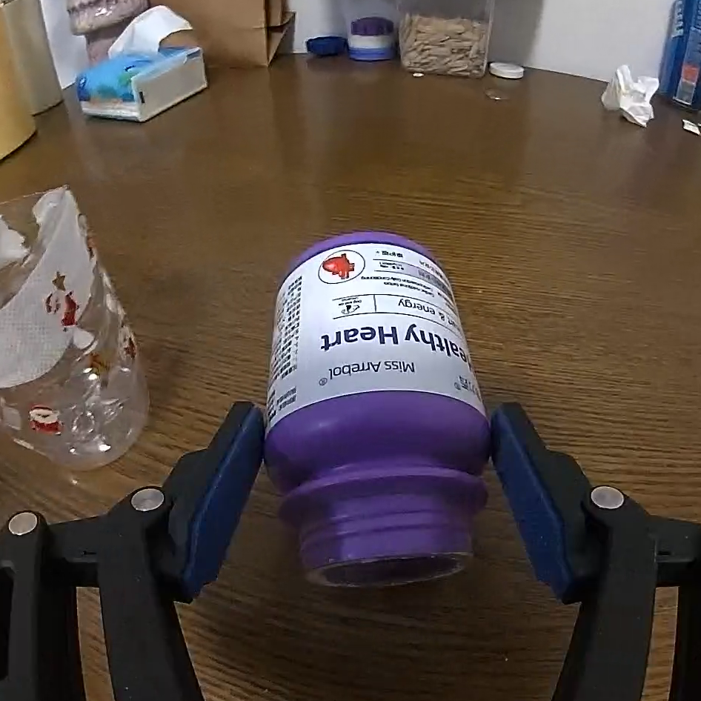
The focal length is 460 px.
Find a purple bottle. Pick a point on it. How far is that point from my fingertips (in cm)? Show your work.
Where the fingertips would meet: at (381, 415), depth ≈ 12.9 cm
Purple bottle: at (377, 443), depth ≈ 9.9 cm
Ahead = object depth - fingertip depth = 9.9 - 12.9 = -3.0 cm
Right of the fingertips ≈ -0.1 cm
Down from the fingertips ≈ -0.2 cm
Distance = √(ahead² + right² + down²) = √((-3.0)² + (-0.1)² + (-0.2)²) = 3.0 cm
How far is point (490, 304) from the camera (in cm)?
21.1
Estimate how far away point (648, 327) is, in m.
0.20
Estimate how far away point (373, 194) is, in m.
0.28
